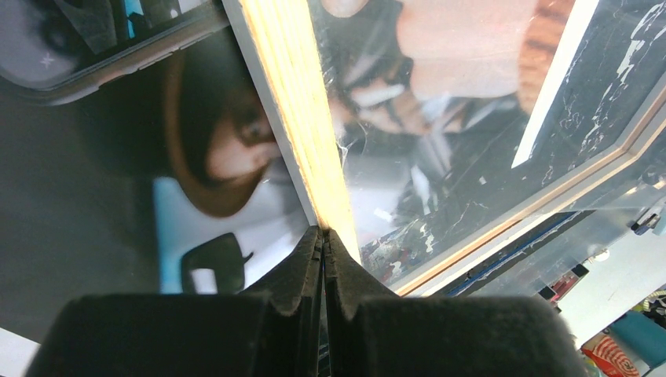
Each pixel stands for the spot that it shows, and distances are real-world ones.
From pixel <642, 353> to pixel <408, 198> it is 265.8 centimeters.
From where the picture was taken, pixel <556, 188> is about 33.0 centimeters away.
Measured from the camera, pixel <529, 19> is 14.8 centimeters away.
